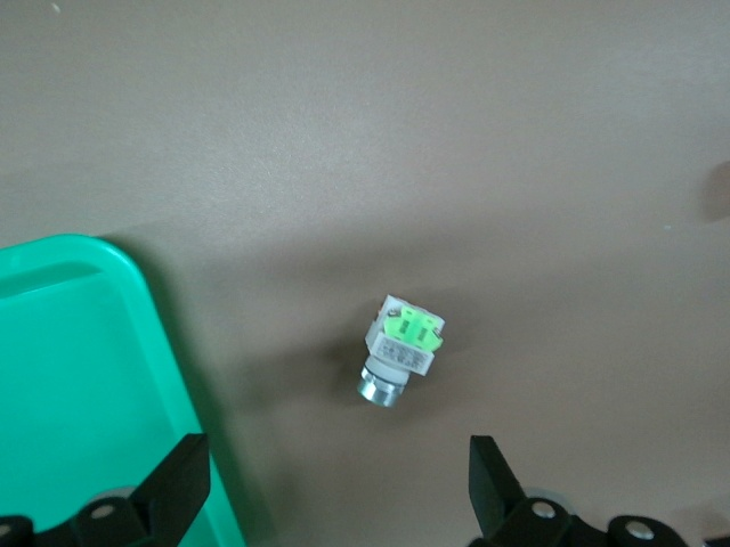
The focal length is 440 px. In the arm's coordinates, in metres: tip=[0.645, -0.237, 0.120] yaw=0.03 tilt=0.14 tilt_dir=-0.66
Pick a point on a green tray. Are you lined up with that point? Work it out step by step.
Green tray: pixel (81, 389)
Spot straight below the gripper: (331, 340)
Gap right in the picture ≈ -0.156 m
Gap up in the picture ≈ -0.022 m
Picture right, in the arm's axes = (cos(yaw), sin(yaw)) = (cos(0.03), sin(0.03)) = (1.000, 0.030)
Picture up, in the arm's axes = (-sin(yaw), cos(yaw)) = (-0.030, 1.000)
Move = gap right × picture right + gap up × picture up = -0.156 × (1.000, 0.030) + (-0.022) × (-0.030, 1.000) = (-0.155, -0.027) m
Goal = tip + move = (0.645, -0.237) + (-0.155, -0.027) = (0.490, -0.264) m
Length of the move = √((-0.155)² + (-0.027)²) = 0.157 m
Lined up (within 0.02 m)? 0.157 ≥ 0.02, so no
